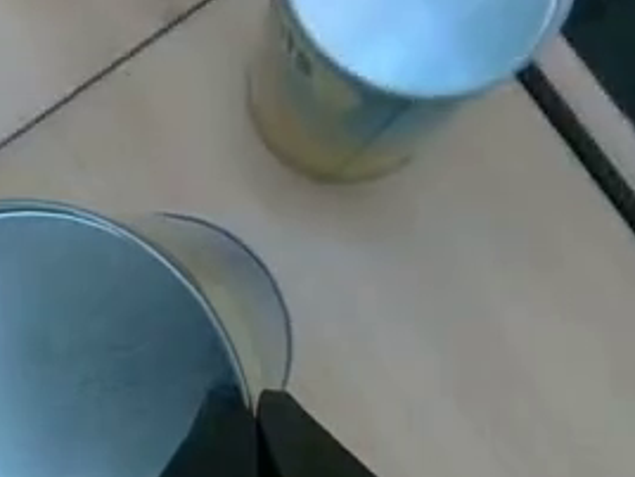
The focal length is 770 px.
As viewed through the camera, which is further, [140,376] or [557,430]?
[557,430]

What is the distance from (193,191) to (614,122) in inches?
6.64

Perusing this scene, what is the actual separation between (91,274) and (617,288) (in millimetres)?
224

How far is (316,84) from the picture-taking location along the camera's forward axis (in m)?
0.200

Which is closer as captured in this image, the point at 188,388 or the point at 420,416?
the point at 188,388

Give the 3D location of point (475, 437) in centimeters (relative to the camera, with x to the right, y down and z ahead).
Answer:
(5.3, 6.9, 27.3)

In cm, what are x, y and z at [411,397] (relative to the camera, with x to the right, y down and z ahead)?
(3.1, 5.5, 27.1)

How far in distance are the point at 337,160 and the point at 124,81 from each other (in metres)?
0.084

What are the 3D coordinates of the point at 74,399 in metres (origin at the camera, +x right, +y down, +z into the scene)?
(-0.036, 0.024, 0.108)

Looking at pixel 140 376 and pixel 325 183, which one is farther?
pixel 325 183

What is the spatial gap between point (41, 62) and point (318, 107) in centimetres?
15.9

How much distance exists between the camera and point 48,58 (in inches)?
12.29

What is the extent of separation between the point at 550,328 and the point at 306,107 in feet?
0.411

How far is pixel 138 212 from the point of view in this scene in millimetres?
264

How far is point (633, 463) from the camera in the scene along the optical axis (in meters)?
0.280

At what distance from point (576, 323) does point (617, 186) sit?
0.207 feet

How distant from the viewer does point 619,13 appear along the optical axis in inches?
25.06

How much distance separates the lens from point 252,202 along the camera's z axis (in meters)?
0.271

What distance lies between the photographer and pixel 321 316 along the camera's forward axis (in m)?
0.269

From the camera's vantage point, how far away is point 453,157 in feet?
0.933

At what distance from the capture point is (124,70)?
10.64 inches
